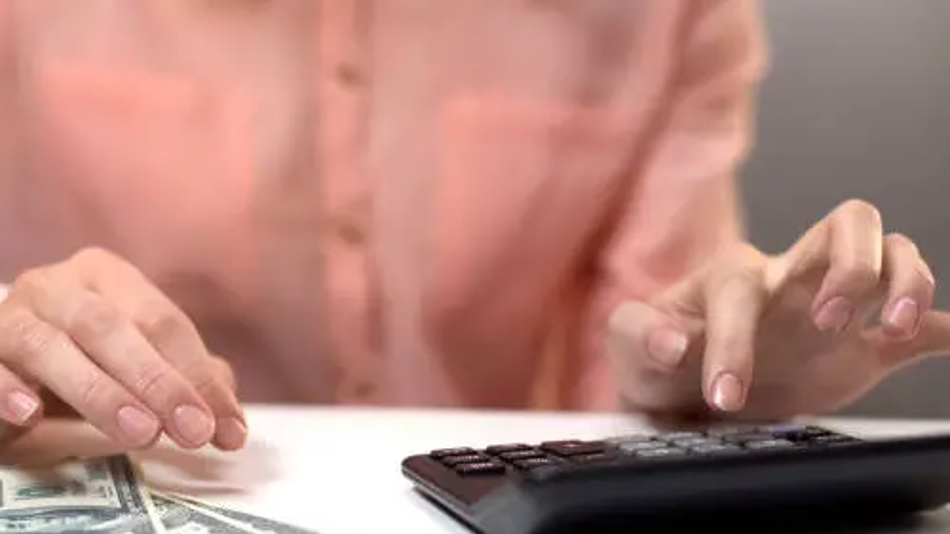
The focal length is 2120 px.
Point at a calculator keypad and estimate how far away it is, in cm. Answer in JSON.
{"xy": [631, 451], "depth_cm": 64.8}
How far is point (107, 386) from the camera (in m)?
0.701
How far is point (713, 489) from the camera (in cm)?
58.4
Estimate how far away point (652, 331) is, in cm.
81.8
